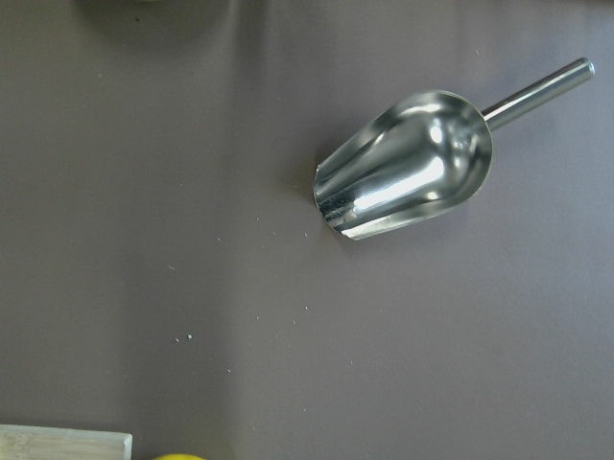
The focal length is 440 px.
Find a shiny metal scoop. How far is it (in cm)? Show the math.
Position in the image: (418, 160)
Opposite edges: (323, 216), (586, 59)
Size in the image = sqrt((586 - 323)^2 + (216 - 59)^2) = 306 px
Actual size ≈ 24.0 cm
Depth = focal length * actual size / size in the image = 440 * 24.0 / 306 = 34.5 cm
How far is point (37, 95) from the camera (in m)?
0.38
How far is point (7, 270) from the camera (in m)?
0.37
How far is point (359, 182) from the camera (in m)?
0.37
